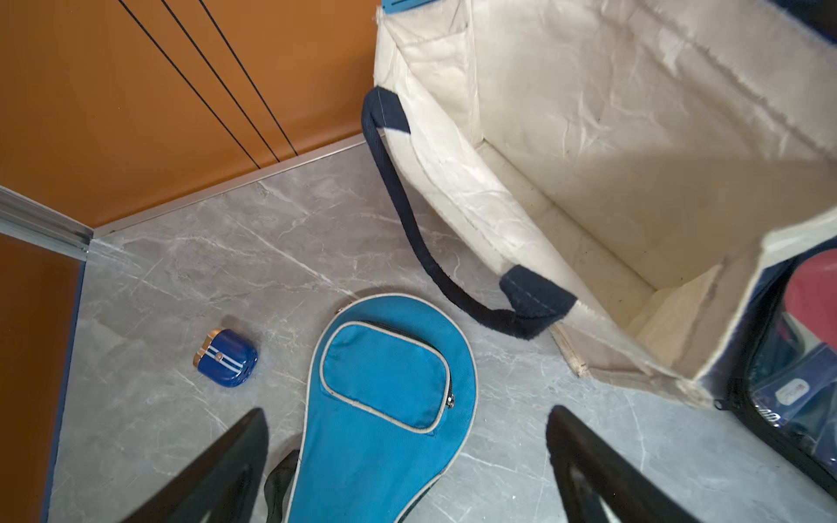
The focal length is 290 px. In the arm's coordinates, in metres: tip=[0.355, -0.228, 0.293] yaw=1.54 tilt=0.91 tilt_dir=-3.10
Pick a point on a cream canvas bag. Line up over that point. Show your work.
Cream canvas bag: pixel (634, 135)
Where the gripper would land: (429, 409)
Offset right in the picture ≈ 0.193 m
Offset up in the picture ≈ 0.209 m
Picture right, in the arm's axes = (cos(yaw), sin(yaw)) = (cos(1.54), sin(1.54)) = (0.031, 1.000)
Picture up, in the arm's axes = (-sin(yaw), cos(yaw)) = (-1.000, 0.031)
Move = offset right × picture right + offset up × picture up = 0.193 × (0.031, 1.000) + 0.209 × (-1.000, 0.031) = (-0.203, 0.199) m
New position = tip + move = (0.355, -0.228) + (-0.203, 0.199) = (0.152, -0.029) m
Length of the move = √((-0.203)² + 0.199²) = 0.284 m
Lined up to begin with (within 0.02 m)? 0.284 ≥ 0.02, so no
